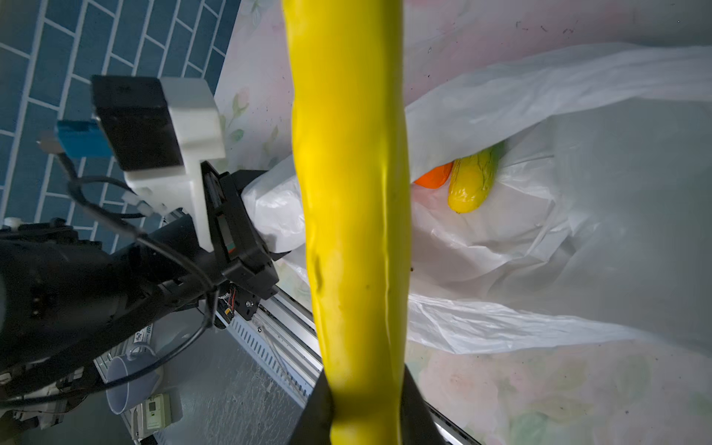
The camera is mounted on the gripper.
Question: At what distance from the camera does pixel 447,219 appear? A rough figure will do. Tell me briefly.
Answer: About 334 millimeters.

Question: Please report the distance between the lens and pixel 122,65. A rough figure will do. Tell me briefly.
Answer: That's 504 millimeters.

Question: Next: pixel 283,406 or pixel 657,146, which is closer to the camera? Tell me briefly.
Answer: The closer one is pixel 657,146.

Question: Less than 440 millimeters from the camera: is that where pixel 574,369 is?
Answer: yes

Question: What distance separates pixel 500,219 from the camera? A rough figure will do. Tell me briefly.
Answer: It's 305 millimeters away.

